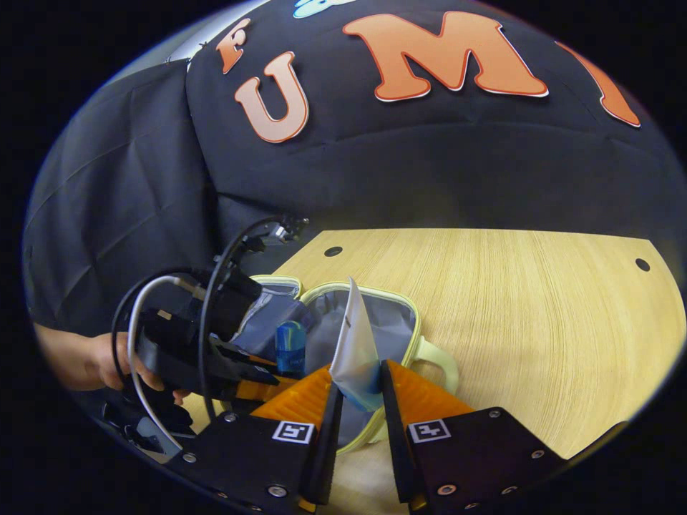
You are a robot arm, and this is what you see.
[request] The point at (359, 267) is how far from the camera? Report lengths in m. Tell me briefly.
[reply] 0.522 metres from the camera.
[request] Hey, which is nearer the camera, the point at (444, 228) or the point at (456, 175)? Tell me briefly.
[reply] Should be the point at (456, 175).
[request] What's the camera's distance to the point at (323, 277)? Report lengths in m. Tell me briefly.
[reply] Estimated at 0.533 metres.
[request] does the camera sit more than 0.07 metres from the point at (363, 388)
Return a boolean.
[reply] True
